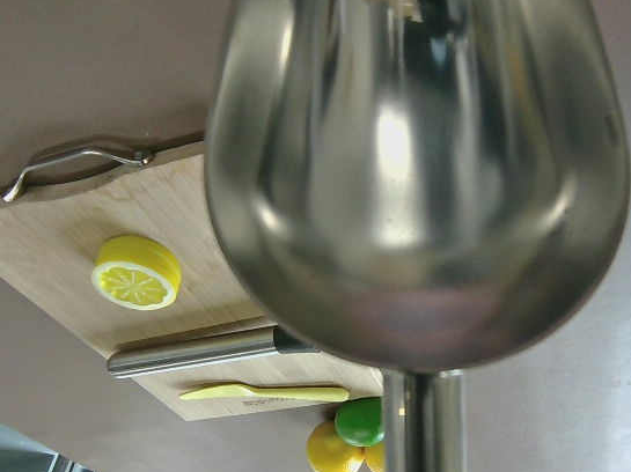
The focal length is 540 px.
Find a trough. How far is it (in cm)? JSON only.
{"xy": [416, 171], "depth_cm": 12.2}
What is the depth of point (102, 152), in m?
0.336
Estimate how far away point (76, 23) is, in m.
0.285
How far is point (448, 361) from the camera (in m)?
0.113
